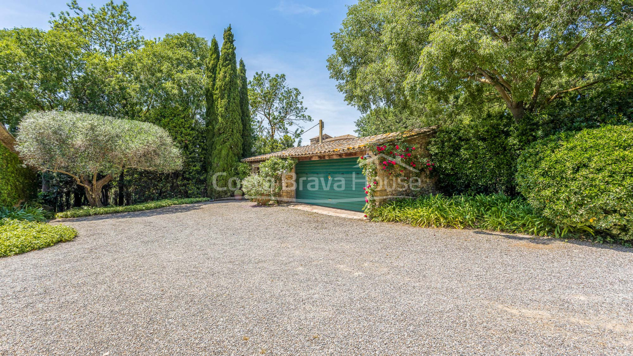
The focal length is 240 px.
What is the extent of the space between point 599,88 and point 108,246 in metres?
12.5

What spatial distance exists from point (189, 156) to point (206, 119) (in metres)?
2.55

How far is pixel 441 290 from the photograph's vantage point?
296cm

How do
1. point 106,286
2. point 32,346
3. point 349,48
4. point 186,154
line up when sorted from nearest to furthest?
1. point 32,346
2. point 106,286
3. point 349,48
4. point 186,154

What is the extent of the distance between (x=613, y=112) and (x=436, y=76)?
374cm

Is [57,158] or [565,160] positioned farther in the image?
[57,158]

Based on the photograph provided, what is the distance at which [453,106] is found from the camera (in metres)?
8.90

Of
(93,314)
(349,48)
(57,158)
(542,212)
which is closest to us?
(93,314)

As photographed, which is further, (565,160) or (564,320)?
(565,160)

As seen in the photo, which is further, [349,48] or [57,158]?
[349,48]

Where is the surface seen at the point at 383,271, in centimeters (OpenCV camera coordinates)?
(100, 141, 358)

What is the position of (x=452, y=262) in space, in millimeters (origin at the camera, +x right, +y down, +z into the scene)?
(2208, 1369, 3873)

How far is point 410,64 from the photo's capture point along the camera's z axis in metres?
7.04

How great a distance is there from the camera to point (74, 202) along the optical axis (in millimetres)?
11547

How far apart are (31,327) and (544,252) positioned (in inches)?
275

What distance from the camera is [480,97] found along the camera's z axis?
8422 mm

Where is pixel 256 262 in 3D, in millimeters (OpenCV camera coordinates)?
(-1009, 1431, 4051)

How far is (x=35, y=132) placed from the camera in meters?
7.84

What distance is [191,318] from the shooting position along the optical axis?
96.0 inches

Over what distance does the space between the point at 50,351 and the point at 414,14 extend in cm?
898

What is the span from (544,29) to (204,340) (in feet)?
27.3

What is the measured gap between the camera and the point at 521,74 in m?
5.98

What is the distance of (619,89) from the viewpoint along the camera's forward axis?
5.32 m
